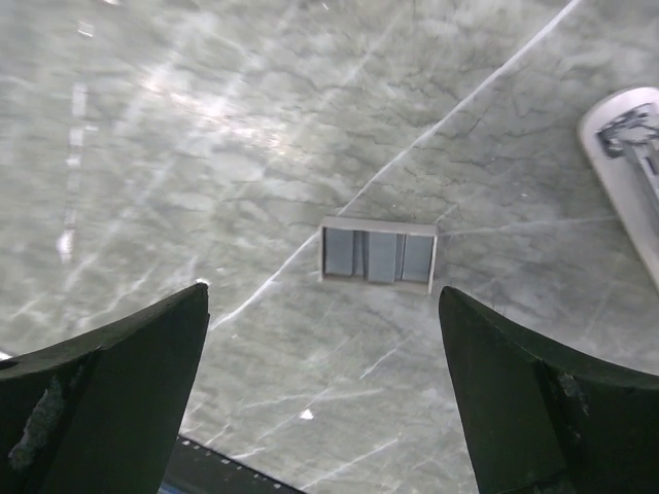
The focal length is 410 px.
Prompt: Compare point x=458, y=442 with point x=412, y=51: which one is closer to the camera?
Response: point x=412, y=51

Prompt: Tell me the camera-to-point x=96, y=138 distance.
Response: 20.5 cm

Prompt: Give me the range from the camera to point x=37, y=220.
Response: 23.5 cm

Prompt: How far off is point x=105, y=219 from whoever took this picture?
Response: 22.5 cm

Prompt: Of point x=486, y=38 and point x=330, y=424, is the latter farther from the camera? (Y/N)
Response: Y

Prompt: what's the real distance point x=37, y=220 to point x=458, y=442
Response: 28.1 cm

